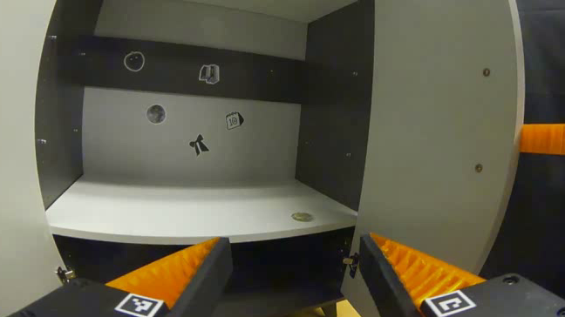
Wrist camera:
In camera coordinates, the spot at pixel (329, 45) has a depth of 52.9 centimetres.
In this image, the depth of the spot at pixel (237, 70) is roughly 57.3 centimetres.
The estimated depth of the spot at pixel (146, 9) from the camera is 45.8 centimetres.
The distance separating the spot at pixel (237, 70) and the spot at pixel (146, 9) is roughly 26.0 centimetres.
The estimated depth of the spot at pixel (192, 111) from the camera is 55.8 centimetres.
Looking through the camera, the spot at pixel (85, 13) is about 33.9 centimetres away.
